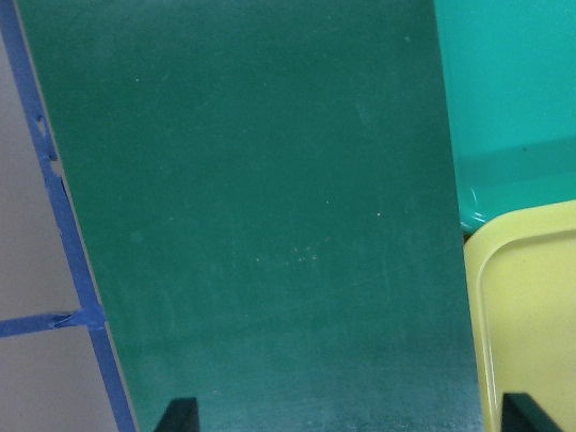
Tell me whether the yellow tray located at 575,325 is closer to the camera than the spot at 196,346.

no

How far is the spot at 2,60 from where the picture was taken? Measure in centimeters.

25.8 centimeters.

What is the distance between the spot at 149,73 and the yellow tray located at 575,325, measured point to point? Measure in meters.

Roughly 0.261 meters.

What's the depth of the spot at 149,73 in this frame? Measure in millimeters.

Somewhere near 189 millimeters.

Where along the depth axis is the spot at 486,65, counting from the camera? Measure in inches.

About 9.8 inches.

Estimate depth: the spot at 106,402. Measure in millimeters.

Close to 295 millimeters.

